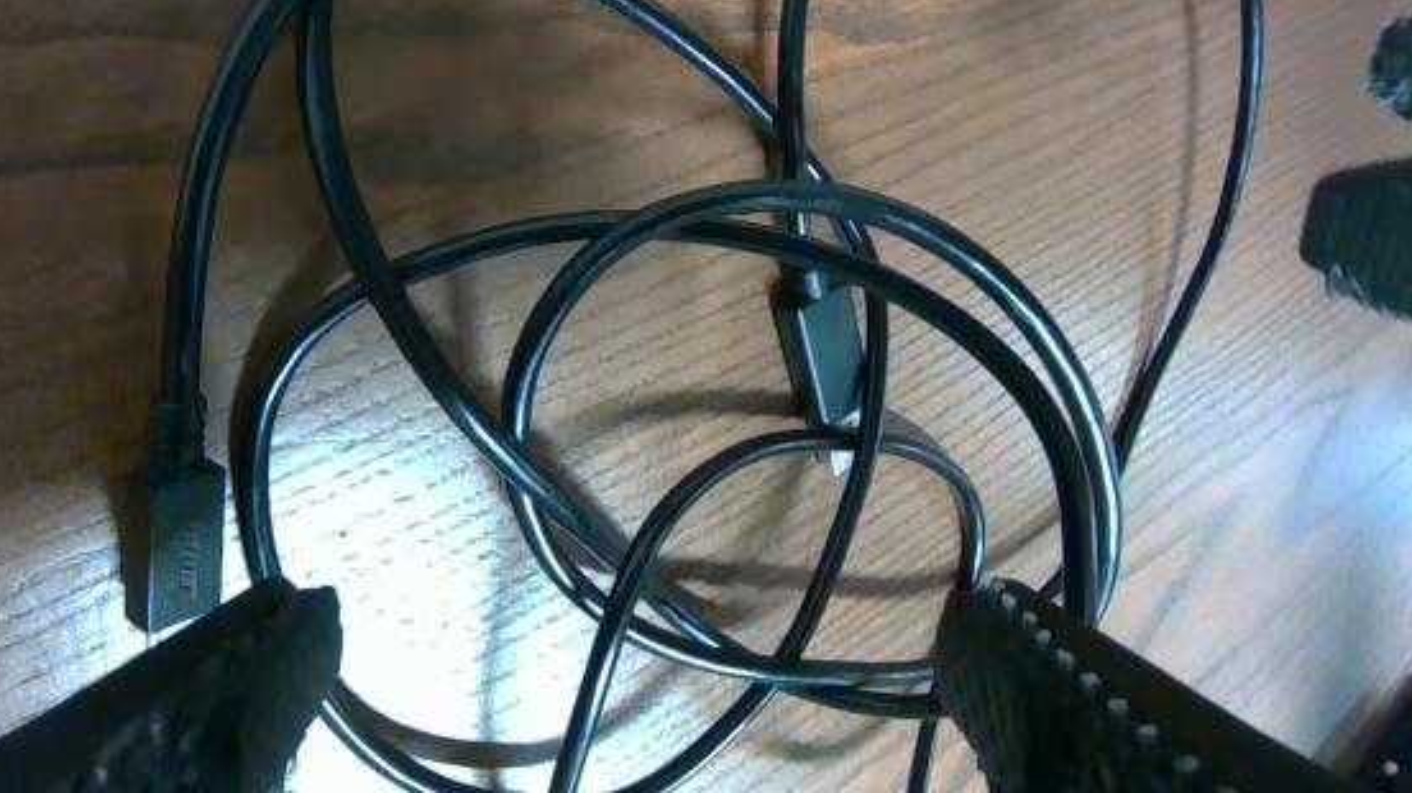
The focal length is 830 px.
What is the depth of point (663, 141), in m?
0.145
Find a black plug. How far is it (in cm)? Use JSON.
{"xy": [175, 497], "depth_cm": 10.8}
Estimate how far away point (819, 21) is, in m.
0.158
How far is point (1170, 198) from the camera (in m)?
0.232
